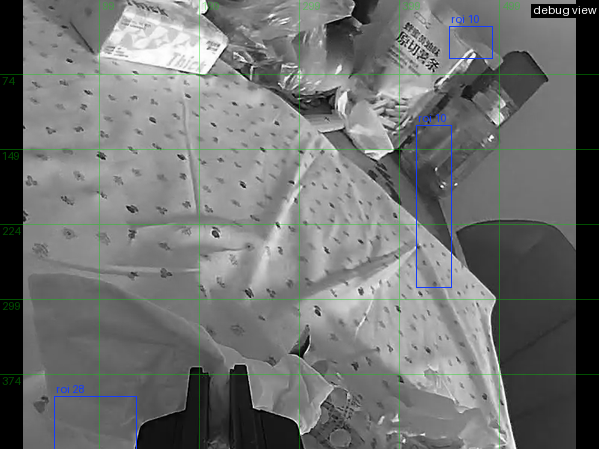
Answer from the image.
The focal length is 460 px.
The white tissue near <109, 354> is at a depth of 0.121 m.
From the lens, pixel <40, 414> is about 0.138 m away.
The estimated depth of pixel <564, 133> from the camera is 0.958 m.
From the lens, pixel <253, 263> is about 0.295 m away.
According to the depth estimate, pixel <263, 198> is 0.370 m from the camera.
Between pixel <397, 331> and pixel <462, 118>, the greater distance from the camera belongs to pixel <462, 118>.
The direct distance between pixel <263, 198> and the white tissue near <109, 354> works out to 0.256 m.
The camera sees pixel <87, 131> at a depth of 0.278 m.
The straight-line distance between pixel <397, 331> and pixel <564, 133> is 0.868 m.
